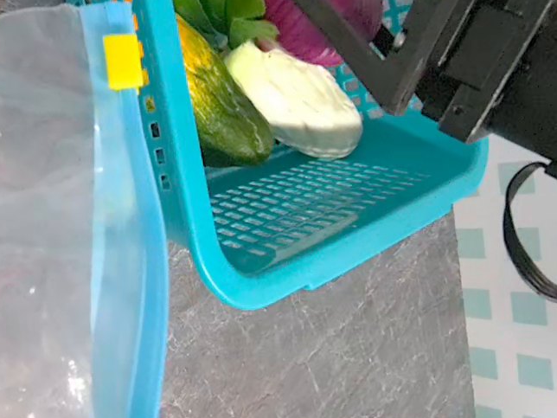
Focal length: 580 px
What's the camera's distance to the spot at (510, 343)?
Options: 66.5 centimetres | 31.4 centimetres
Answer: 66.5 centimetres
How far away from the viewer does the spot at (489, 110) sit?
Options: 26.1 centimetres | 47.8 centimetres
Answer: 26.1 centimetres
What's the depth of the spot at (509, 3) in this frame?
Options: 25.1 centimetres | 10.2 centimetres | 39.3 centimetres | 16.0 centimetres
Answer: 25.1 centimetres
Give the depth of the spot at (316, 243) relative to the camera.
Options: 88.8 centimetres | 60.8 centimetres | 41.6 centimetres | 28.5 centimetres
Answer: 28.5 centimetres
distance camera the spot at (486, 273)
Options: 66.8 centimetres | 227.5 centimetres | 36.2 centimetres | 123.3 centimetres
Answer: 66.8 centimetres
